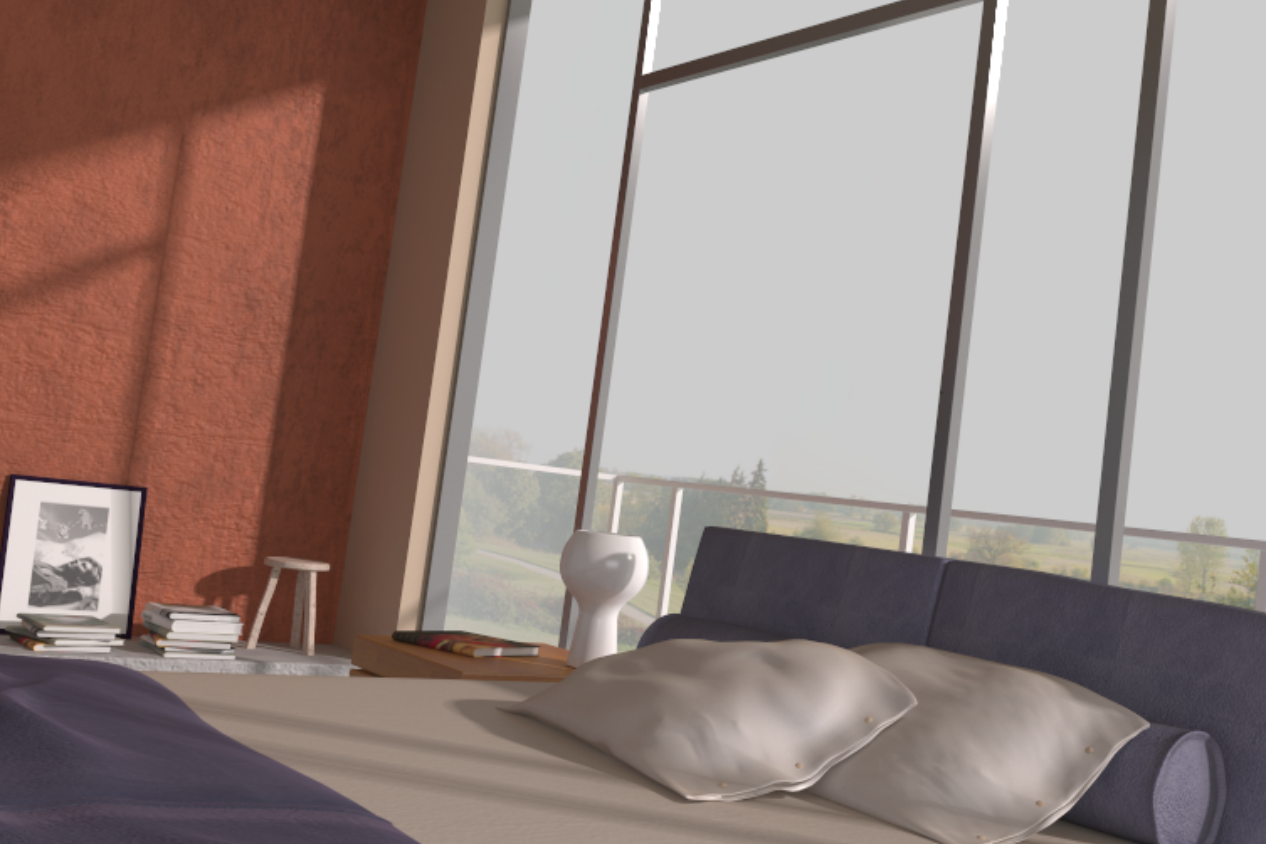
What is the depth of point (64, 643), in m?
5.05
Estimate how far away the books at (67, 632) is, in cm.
507.2
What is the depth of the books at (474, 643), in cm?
385.5
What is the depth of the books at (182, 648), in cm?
529.6
